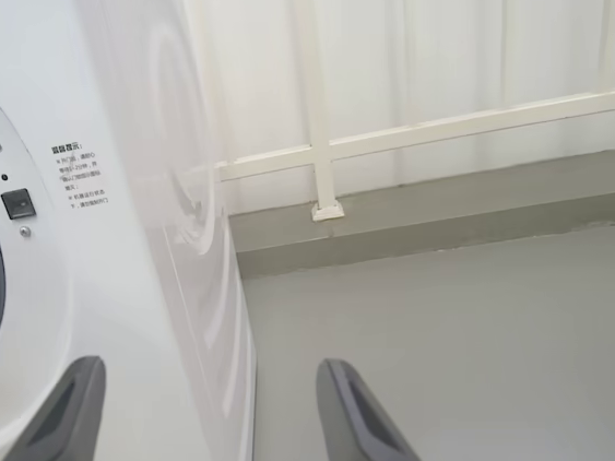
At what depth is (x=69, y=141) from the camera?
365 mm

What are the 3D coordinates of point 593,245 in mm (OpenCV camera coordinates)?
(576, 39, 1246)

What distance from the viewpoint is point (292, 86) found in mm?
1345

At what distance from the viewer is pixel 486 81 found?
4.520 feet

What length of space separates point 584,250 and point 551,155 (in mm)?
378

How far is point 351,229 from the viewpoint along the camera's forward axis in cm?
130.6

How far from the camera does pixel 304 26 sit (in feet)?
4.176

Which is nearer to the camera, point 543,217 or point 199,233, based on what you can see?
point 199,233

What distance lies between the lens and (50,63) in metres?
0.347

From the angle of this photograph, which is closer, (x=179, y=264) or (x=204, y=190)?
(x=179, y=264)

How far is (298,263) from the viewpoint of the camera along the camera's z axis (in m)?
1.305

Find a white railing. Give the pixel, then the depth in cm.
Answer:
[539, 111], 136.9 cm

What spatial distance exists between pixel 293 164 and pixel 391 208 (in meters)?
0.261

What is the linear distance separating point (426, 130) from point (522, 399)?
2.345ft

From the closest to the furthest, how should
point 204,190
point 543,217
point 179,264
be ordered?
1. point 179,264
2. point 204,190
3. point 543,217

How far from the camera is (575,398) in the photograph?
0.815m

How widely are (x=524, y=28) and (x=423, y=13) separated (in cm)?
21.8

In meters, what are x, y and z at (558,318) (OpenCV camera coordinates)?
(0.423, 0.156, 1.009)
